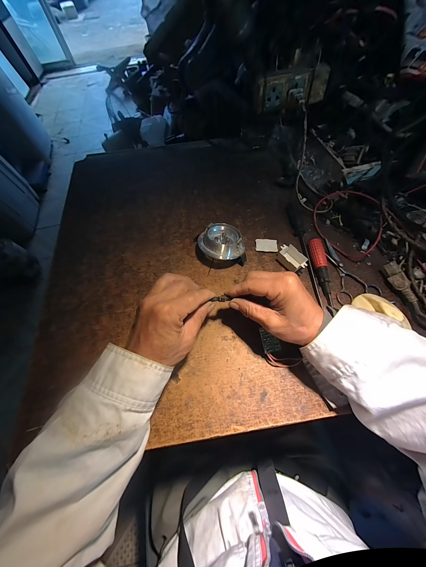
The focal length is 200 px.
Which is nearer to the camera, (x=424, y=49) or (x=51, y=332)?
(x=51, y=332)

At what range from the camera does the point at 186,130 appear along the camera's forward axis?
1.721 metres

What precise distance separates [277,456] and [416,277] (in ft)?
1.518

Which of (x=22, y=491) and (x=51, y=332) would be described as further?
(x=51, y=332)

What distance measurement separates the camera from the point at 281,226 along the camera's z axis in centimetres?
40.0

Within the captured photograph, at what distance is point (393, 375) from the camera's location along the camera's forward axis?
21.7 centimetres

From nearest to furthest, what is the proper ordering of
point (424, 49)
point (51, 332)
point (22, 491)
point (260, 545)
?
point (22, 491), point (260, 545), point (51, 332), point (424, 49)

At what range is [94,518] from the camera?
193mm

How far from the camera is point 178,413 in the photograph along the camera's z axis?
10.49 inches

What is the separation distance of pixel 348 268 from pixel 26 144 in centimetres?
235.1

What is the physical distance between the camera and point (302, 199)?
0.428m

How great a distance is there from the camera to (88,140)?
215.0cm

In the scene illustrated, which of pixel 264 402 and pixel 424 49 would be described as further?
pixel 424 49

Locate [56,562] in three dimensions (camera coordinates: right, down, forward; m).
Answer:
(-0.132, 0.235, 0.171)

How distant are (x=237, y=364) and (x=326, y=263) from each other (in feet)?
0.722

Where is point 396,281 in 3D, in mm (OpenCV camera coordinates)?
(296, -4, 329)

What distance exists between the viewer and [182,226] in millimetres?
403

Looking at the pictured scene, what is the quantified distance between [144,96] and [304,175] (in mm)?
2566

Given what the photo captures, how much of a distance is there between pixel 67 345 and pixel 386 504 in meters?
1.092

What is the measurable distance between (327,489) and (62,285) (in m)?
0.658

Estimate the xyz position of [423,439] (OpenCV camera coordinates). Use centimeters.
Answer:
(21.8, 16.2, 21.1)

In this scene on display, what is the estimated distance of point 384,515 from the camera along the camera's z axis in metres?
0.673

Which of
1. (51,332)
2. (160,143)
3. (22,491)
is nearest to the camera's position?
(22,491)
